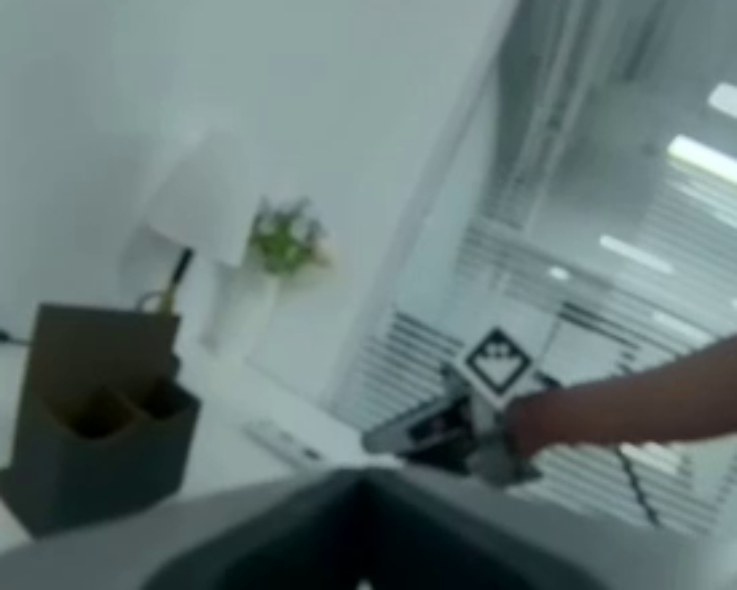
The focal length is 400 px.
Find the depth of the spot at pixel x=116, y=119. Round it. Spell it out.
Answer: eighteen inches
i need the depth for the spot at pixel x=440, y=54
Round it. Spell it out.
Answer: thirty-four inches
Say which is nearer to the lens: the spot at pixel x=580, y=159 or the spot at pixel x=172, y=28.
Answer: the spot at pixel x=172, y=28
